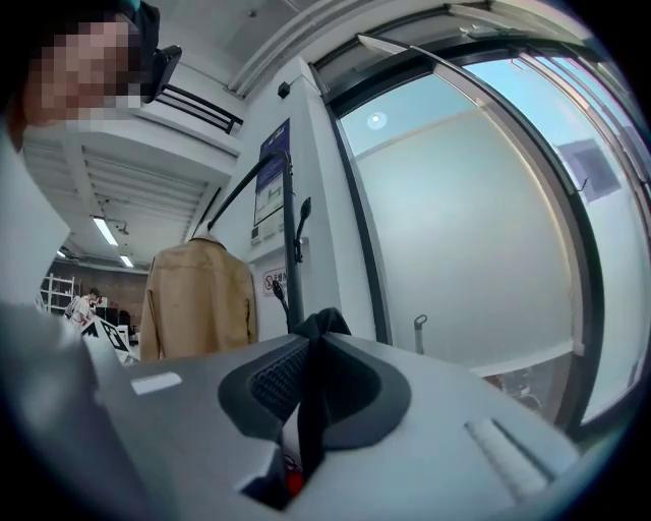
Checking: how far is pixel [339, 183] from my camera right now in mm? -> roughly 656 mm
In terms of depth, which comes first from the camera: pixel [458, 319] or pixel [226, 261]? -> pixel [458, 319]
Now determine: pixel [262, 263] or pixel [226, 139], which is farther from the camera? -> pixel [226, 139]
